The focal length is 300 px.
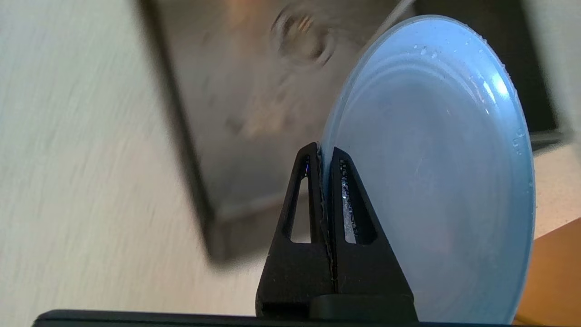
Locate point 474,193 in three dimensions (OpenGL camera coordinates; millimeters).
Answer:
(127, -19, -202)

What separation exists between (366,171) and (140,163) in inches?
7.25

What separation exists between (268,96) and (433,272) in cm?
39.4

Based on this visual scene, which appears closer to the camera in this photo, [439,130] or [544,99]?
[439,130]

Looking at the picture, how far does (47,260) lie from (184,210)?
0.10 metres

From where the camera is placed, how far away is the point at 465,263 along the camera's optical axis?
0.19 m

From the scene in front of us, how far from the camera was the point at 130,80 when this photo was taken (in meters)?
0.24

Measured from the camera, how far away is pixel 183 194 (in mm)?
254

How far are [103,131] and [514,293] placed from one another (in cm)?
31.1

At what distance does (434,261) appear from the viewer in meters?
0.19

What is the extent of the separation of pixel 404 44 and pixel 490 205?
5.09 inches

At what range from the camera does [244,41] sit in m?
0.50

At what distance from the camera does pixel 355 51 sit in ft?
1.75

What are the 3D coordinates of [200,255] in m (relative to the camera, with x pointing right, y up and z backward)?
(-0.078, -0.077, -0.254)

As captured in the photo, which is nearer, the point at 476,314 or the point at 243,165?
the point at 476,314

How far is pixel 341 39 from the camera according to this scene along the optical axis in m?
0.52

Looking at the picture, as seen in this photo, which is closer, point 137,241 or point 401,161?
point 401,161

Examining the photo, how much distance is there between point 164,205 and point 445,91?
0.23 m

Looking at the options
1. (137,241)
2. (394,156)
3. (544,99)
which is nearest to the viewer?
(394,156)

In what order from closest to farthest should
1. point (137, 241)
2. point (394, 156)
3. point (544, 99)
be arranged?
1. point (394, 156)
2. point (137, 241)
3. point (544, 99)

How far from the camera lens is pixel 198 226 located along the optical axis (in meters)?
0.26

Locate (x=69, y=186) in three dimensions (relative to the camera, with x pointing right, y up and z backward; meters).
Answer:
(-0.170, -0.016, -0.225)

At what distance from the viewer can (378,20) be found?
550mm
